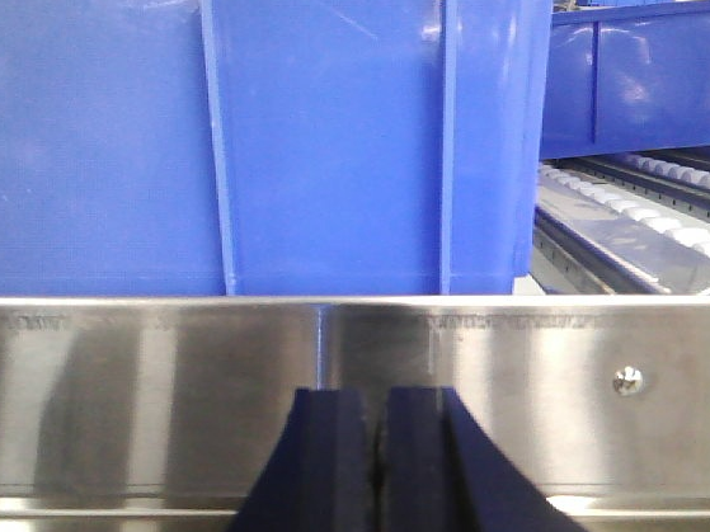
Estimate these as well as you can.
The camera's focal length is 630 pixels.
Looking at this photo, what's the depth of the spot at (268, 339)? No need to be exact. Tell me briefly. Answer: 21 centimetres.
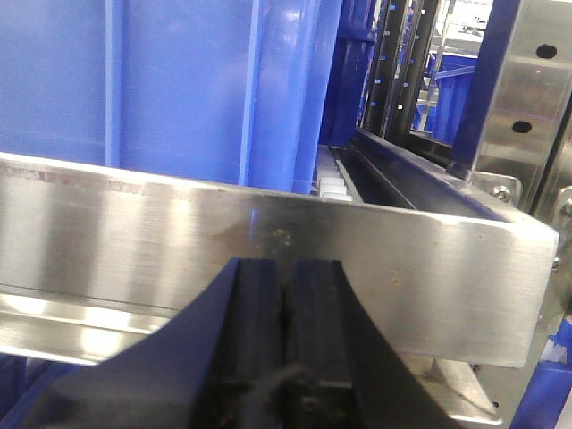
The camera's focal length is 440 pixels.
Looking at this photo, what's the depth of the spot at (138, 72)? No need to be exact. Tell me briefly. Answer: 19 centimetres.
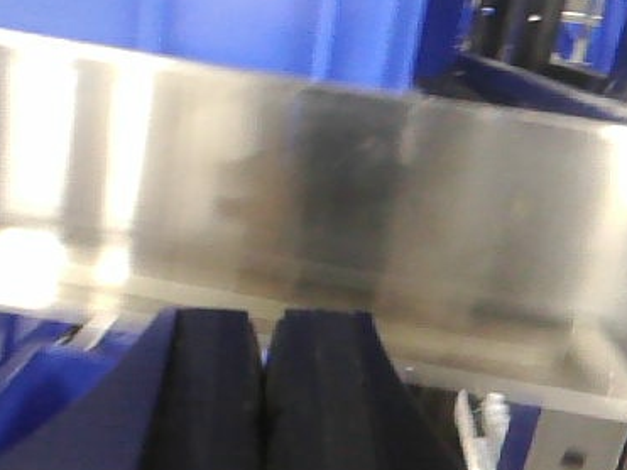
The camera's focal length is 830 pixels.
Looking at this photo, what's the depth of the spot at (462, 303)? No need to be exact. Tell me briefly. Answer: 31 centimetres.
